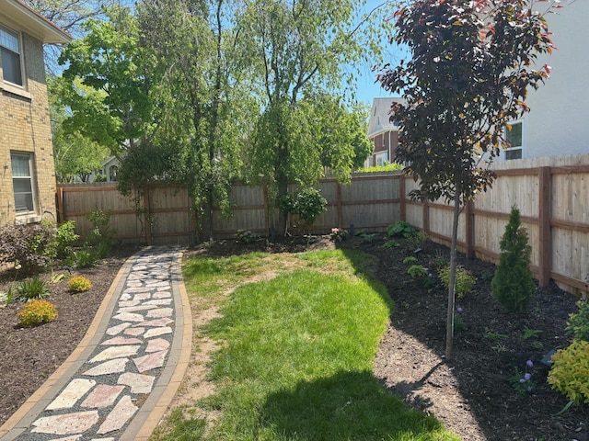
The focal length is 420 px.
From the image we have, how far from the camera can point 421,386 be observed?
3.72 metres

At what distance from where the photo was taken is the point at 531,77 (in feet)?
12.0

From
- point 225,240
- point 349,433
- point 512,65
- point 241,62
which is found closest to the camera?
point 349,433

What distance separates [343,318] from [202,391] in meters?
2.21

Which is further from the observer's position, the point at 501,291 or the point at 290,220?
the point at 290,220

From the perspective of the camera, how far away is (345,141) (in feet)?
39.0

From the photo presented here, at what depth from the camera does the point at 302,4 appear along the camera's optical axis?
36.2 feet

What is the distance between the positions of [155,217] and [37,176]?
3.35 meters

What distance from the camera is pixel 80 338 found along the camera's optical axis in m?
5.31

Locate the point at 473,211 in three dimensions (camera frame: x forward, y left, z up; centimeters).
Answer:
(809, -348, 17)

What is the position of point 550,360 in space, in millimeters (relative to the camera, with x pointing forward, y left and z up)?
(3652, -2250, -1232)

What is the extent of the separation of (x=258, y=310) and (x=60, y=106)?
20.2 m

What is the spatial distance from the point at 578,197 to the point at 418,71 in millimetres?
3201

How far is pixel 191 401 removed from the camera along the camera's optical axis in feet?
12.1

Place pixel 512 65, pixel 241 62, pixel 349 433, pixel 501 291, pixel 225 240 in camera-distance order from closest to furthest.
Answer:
pixel 349 433 → pixel 512 65 → pixel 501 291 → pixel 241 62 → pixel 225 240

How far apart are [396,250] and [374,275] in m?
2.08

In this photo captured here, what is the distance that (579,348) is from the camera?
132 inches

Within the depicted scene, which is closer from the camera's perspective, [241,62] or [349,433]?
[349,433]

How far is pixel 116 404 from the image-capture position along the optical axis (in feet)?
12.2

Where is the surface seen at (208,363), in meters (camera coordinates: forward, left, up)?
(4.43, 0.92, -1.52)

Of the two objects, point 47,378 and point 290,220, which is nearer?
point 47,378

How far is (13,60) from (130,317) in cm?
781

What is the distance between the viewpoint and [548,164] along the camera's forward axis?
19.4 ft
